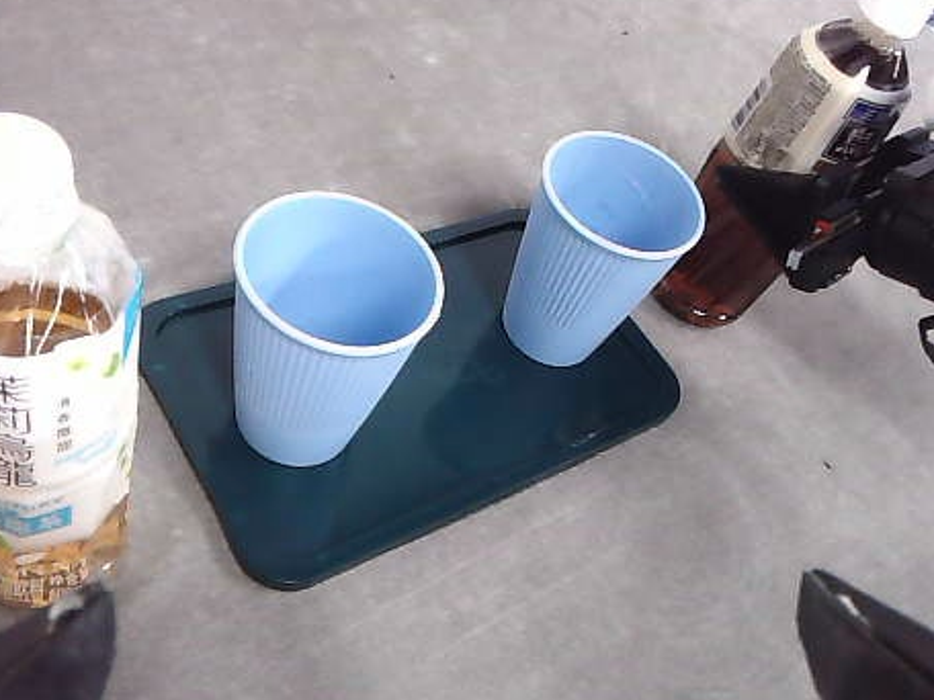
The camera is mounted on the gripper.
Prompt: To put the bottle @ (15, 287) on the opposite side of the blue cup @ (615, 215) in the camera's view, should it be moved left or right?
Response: right

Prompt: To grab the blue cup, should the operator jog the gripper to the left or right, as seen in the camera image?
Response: right

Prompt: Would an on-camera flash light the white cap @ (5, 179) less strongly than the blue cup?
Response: no

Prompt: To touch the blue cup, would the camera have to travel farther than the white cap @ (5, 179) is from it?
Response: yes

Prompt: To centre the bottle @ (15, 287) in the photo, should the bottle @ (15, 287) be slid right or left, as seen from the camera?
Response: right

